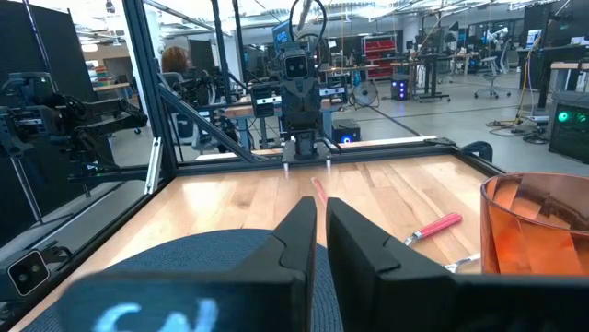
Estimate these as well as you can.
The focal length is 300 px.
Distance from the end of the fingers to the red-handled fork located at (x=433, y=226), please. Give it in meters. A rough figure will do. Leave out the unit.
0.40
